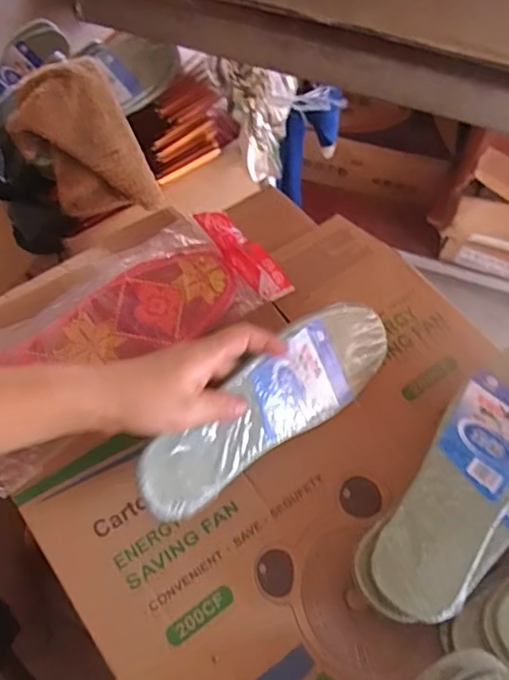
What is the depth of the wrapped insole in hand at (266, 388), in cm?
43.9
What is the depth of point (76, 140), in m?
0.698
